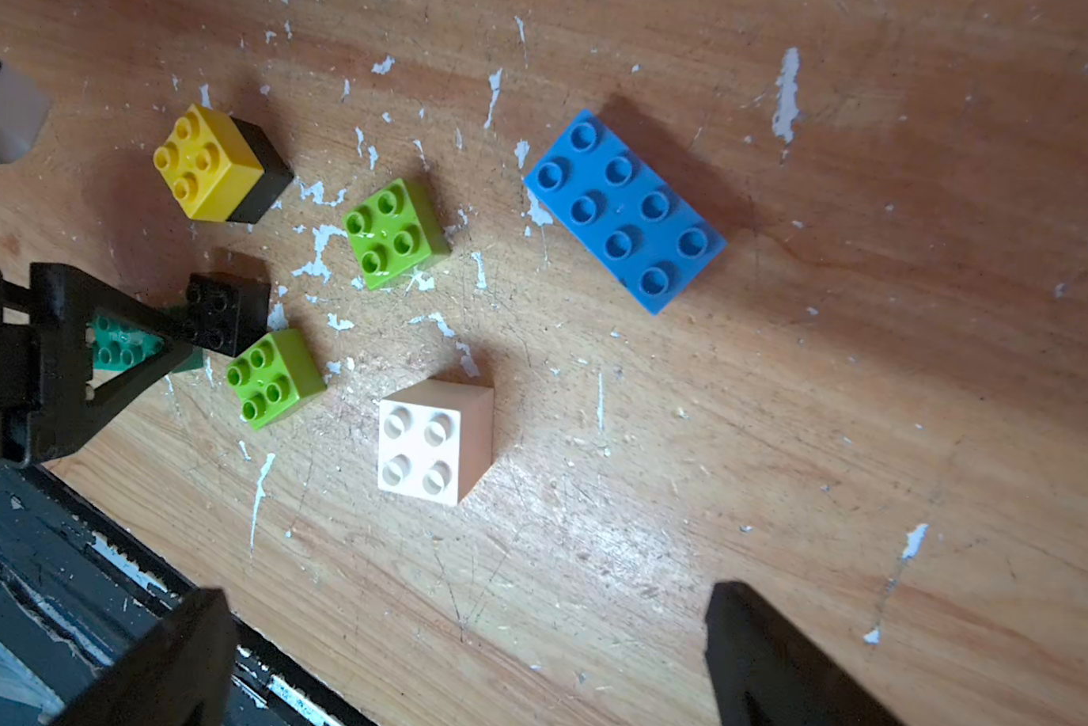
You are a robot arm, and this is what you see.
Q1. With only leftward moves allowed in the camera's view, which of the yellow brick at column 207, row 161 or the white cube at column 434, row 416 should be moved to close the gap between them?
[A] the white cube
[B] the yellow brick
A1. A

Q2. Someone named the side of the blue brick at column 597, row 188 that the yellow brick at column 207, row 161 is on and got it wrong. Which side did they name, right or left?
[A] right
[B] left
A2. A

